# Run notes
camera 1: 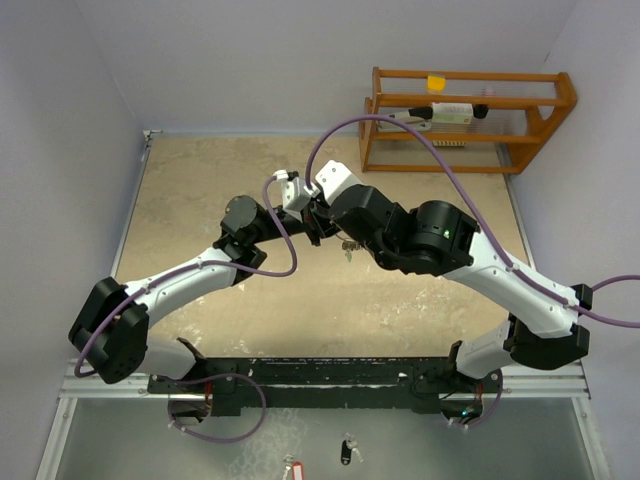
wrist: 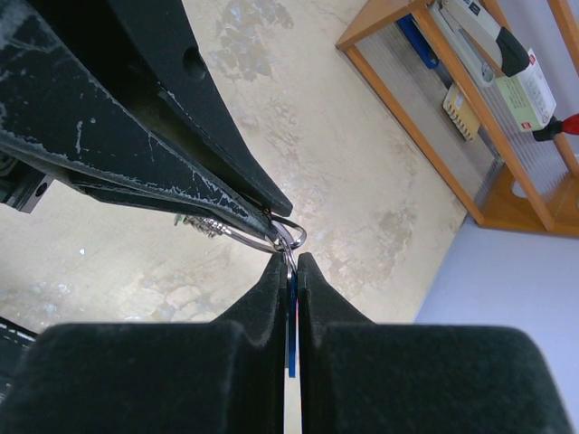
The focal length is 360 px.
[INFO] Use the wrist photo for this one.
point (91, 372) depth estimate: 0.032m.
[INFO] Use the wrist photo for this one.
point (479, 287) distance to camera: 0.682m.
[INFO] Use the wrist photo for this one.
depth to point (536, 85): 0.510m.
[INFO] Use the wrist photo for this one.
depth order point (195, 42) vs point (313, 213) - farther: Point (313, 213).
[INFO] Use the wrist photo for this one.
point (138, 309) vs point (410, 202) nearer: Point (138, 309).
